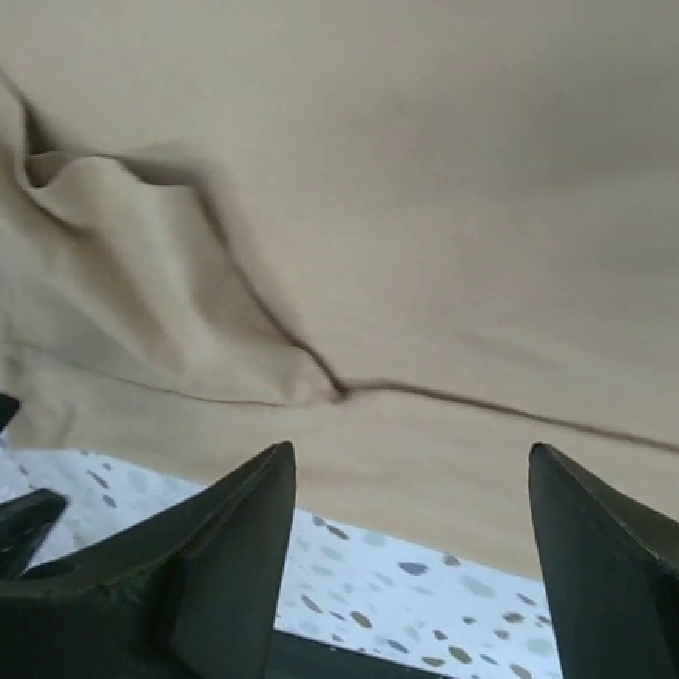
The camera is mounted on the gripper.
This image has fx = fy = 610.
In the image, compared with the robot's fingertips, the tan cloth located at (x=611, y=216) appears higher.
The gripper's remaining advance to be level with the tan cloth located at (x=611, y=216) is 65mm.
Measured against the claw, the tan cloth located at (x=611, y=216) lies right.
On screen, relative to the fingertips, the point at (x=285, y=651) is lower.
